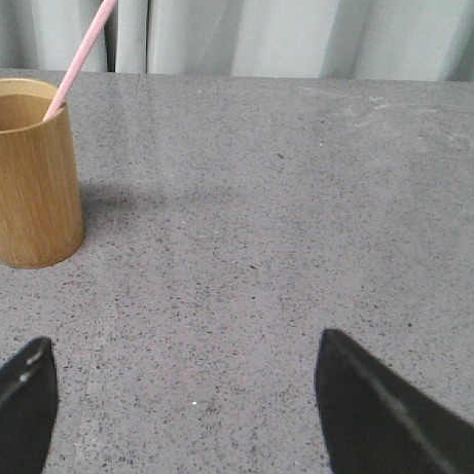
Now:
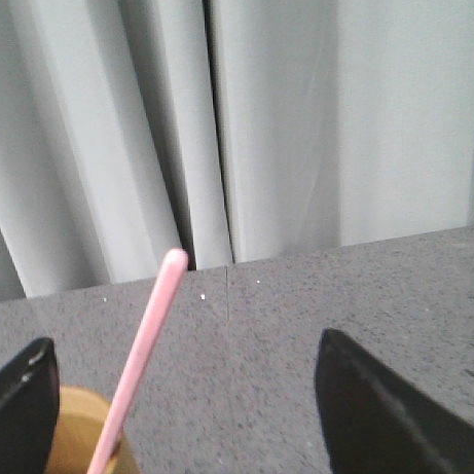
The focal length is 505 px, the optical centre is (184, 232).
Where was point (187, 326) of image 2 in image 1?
[102, 106]
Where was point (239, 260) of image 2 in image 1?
[150, 71]
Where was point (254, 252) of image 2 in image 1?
[163, 67]
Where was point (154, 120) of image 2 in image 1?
out of view
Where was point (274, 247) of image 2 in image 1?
[178, 66]
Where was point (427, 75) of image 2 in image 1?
out of view
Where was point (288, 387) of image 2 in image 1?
[166, 149]
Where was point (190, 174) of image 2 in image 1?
out of view
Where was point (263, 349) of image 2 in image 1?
[155, 127]
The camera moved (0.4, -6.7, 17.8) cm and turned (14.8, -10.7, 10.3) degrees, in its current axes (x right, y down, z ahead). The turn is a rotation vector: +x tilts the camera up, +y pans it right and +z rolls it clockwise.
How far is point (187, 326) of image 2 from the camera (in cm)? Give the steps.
Match in image 1: (102, 106)
Lens distortion: small
Corrected for the turn = (102, 106) rotated by (-14.8, 10.7, -10.3) degrees = (189, 247)
Shift in y = 247 − 326 = -79 px
Pixels from centre = 247 − 232 = 15 px
Depth = (focal length × move down − pixels from centre × move ahead) / shift = (505 × (-6.7) − 15 × 17.8) / (-79) = (-3383.5 − 267) / (-79) = -3650.5 / (-79) = 46.2 cm
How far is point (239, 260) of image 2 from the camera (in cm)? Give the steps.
Match in image 1: (150, 71)
Lens distortion: small
Corrected for the turn = (150, 71) rotated by (-14.8, 10.7, -10.3) degrees = (228, 206)
Shift in y = 206 − 260 = -54 px
Pixels from centre = 206 − 232 = -26 px
Depth = (focal length × move down − pixels from centre × move ahead) / shift = (505 × (-6.7) − (-26) × 17.8) / (-54) = (-3383.5 − (-462.8)) / (-54) = -2920.7 / (-54) = 54.1 cm
